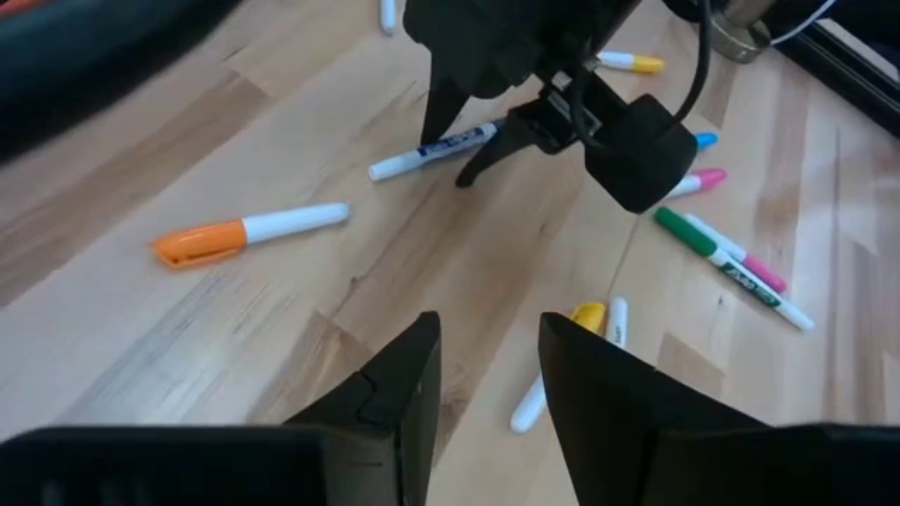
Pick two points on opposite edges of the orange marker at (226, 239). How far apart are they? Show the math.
Real size ≈ 8.6 cm
Edge pixels: (157, 254), (348, 215)
Size in pixels = sqrt((348 - 157)^2 + (254 - 215)^2) = 195 px
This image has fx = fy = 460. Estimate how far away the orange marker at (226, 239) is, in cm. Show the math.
Distance from the camera = focal length * real size / size in pixels = 460 * 8.6 / 195 = 20.3 cm
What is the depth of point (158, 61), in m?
0.241
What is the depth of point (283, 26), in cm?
28.2
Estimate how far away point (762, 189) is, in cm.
38.5
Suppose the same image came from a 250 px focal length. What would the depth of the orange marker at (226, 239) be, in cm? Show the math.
Distance from the camera = focal length * real size / size in pixels = 250 * 8.6 / 195 = 11.0 cm
